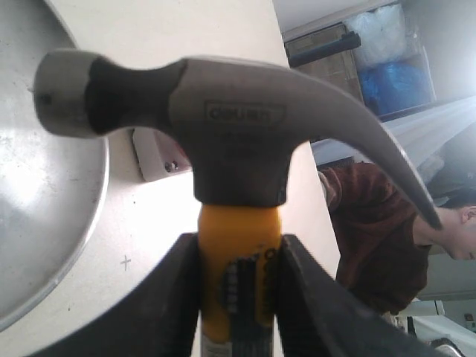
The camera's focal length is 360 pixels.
**Question:** In this picture, how far from the camera is the hammer located at (x=231, y=126) in cm? Number only.
**Answer:** 8.5

**Question:** How much does the wrist need to advance for the fingertips to be even with the plate located at (x=44, y=224) in cm? Number only.
**Answer:** 6.9

**Question:** If the end effector should aim straight at the hammer located at (x=231, y=126), what in-plane move is needed in cm? Number only. Count right and up as positive.
**Answer:** (-0.3, 5.0)

**Question:** need to line the fingers up with the plate located at (x=44, y=224), which way, left or right?
**Answer:** left

